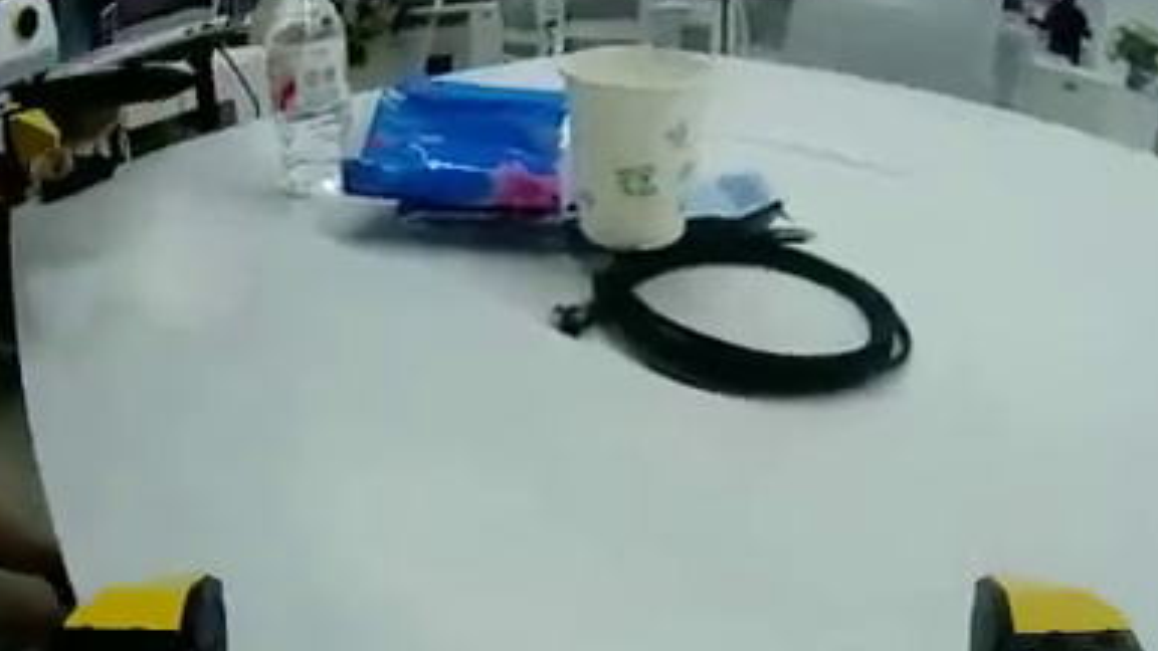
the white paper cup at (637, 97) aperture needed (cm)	5.6
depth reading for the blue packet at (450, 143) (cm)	36.0
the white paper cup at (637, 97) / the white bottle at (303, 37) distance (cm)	27.4
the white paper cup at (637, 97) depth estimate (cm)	25.5
